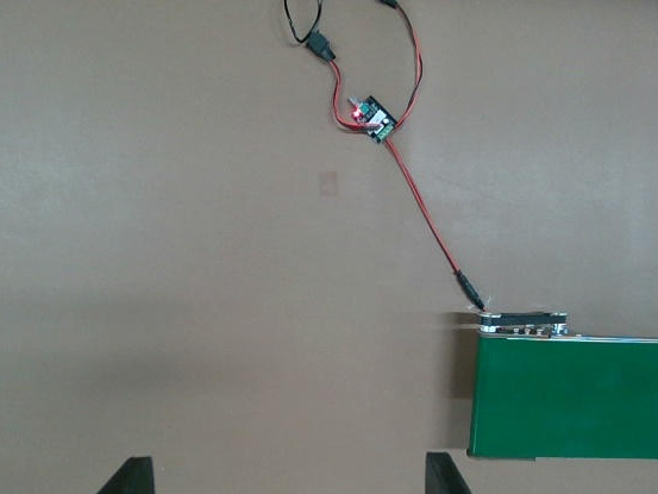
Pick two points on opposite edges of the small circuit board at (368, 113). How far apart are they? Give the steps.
Real size ~ 6.2 cm
Opposite edges: (353, 98), (388, 133)
Apparent size = sqrt((388 - 353)**2 + (133 - 98)**2) = 49 px
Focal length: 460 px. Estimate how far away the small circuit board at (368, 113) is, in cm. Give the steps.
Depth = focal length * real size / apparent size = 460 * 6.2 / 49 = 58.2 cm
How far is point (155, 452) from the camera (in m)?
0.615
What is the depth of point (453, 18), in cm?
56.1
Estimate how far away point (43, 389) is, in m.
0.599
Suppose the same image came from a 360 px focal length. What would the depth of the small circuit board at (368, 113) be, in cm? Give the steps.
Depth = focal length * real size / apparent size = 360 * 6.2 / 49 = 45.6 cm
